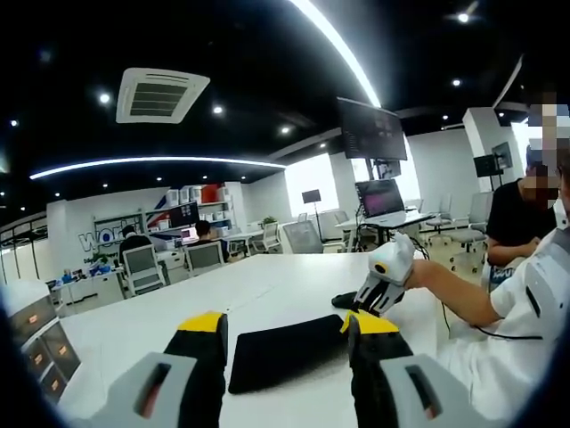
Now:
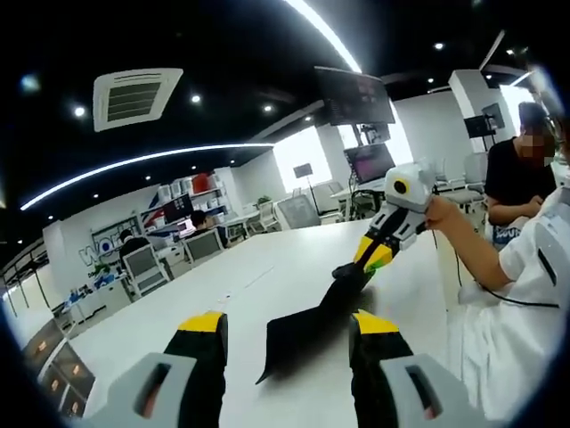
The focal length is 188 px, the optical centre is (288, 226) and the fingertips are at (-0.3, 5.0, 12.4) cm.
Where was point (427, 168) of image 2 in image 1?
[433, 206]
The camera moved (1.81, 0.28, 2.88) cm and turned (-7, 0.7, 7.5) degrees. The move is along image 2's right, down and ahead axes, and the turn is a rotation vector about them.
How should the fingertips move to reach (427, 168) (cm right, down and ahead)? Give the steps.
Match in image 1: (433, 206)
Lens distortion: too large to triangulate
Depth ~ 21.4 cm
Right of the camera ~ 20.6 cm
Down from the camera ~ -8.5 cm
From the fingertips = (right, down, depth) - fingertips = (20.6, -8.5, 21.4) - (-0.3, 5.0, 12.4) = (20.9, -13.5, 9.0) cm
If I closed now, would that point be between the fingertips? no
